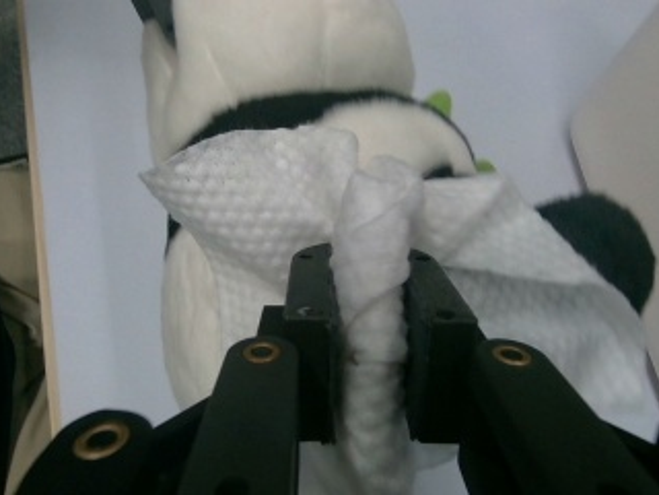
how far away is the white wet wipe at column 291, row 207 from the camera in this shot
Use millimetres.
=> 119 millimetres
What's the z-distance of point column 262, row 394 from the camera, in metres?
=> 0.060 metres
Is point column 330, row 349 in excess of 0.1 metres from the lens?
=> No
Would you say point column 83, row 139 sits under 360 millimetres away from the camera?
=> Yes
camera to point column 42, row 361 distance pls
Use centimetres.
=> 34.7 centimetres
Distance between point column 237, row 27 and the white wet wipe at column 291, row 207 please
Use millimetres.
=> 78 millimetres
